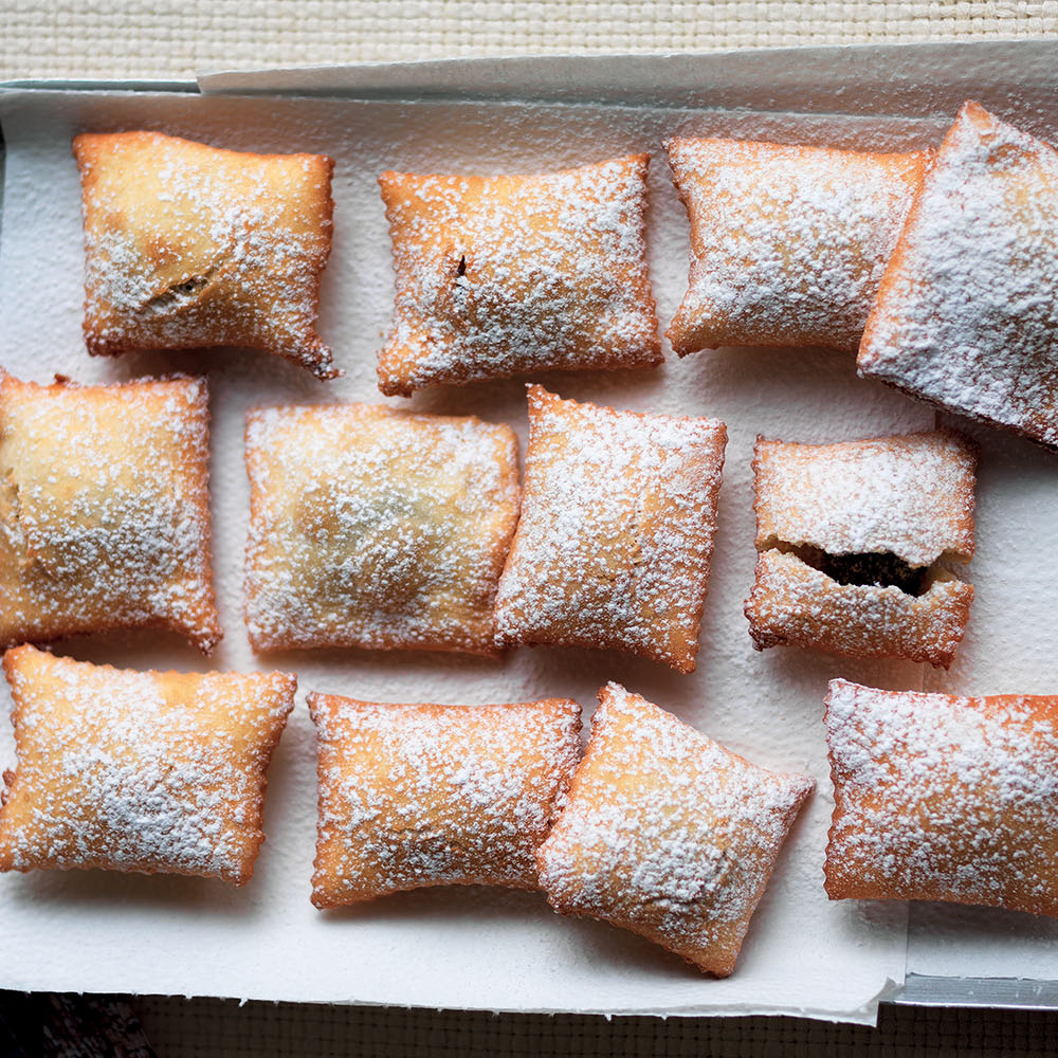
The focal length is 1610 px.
Is it more than 70 centimeters from the camera to the fried pastry square at <1018, 287>? Reply YES or NO.
=> NO
The metal baking tray is how far from the camera?
=> It's roughly 41 centimeters from the lens.
need distance the white parchment paper at <750, 699> to the fried pastry square at <1018, 287>
=> About 12 centimeters, straight-line.
Depth to the white parchment paper, please.
=> Close to 42 centimeters.
Estimate the camera's range to the spot at <586, 10>.
=> I'd estimate 43 centimeters.
Please estimate how far the metal baking tray at <919, 990> lies from the spot at <586, 10>.
=> About 27 centimeters.
What's the range from the camera to the spot at <845, 532>?
=> 40 centimeters.
